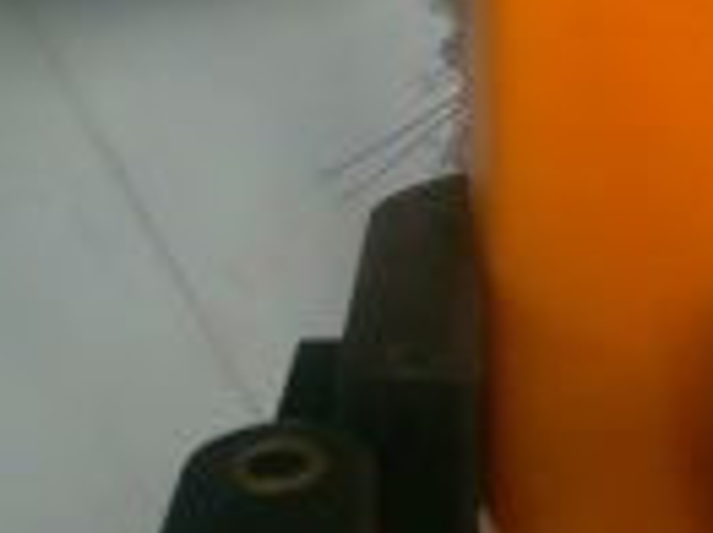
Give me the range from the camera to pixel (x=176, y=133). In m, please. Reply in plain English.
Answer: Pixel (x=176, y=133) sits 0.239 metres from the camera.
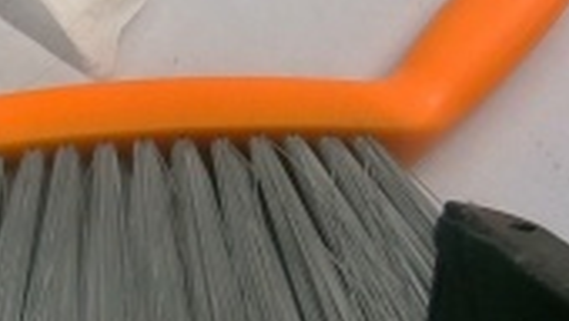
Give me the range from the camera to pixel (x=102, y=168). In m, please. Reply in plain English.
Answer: Pixel (x=102, y=168) sits 0.146 metres from the camera.
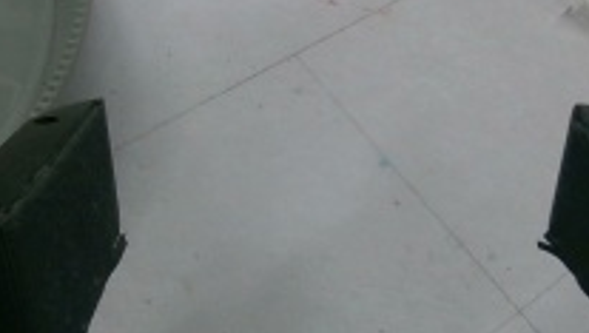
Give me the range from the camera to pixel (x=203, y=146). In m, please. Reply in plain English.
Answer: Pixel (x=203, y=146) sits 0.165 metres from the camera.
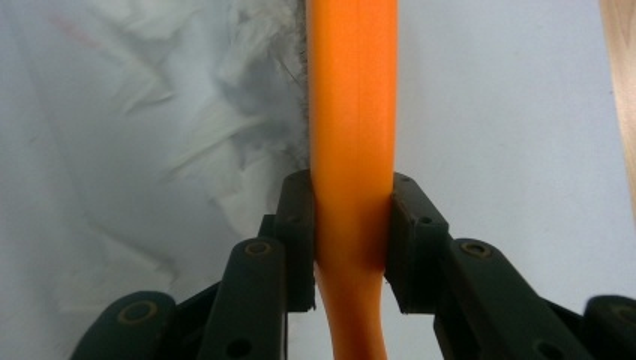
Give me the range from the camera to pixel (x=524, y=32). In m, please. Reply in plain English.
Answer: Pixel (x=524, y=32) sits 0.184 metres from the camera.
